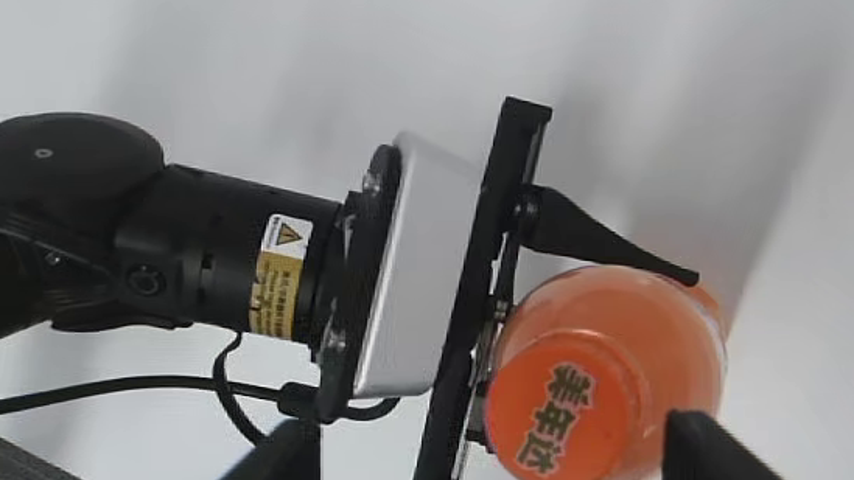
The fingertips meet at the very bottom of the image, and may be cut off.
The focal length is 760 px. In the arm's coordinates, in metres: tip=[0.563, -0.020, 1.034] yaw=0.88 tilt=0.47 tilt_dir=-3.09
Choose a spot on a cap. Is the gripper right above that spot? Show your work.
Cap: pixel (563, 410)
Spot straight below the gripper: (536, 436)
Error right in the image ≈ 0.005 m
Error up in the image ≈ 0.004 m
Image right, in the arm's axes = (cos(yaw), sin(yaw)) = (cos(0.88), sin(0.88)) = (0.637, 0.771)
Image up, in the arm's axes = (-sin(yaw), cos(yaw)) = (-0.771, 0.637)
Move = error right * image right + error up * image up = 0.005 * (0.637, 0.771) + 0.004 * (-0.771, 0.637) = (0.000, 0.006) m
Target = tip + move = (0.563, -0.020) + (0.000, 0.006) = (0.563, -0.014) m
Length of the move = sqrt(0.000^2 + 0.006^2) = 0.006 m
Lined up (within 0.02 m)? 0.006 < 0.02, so yes
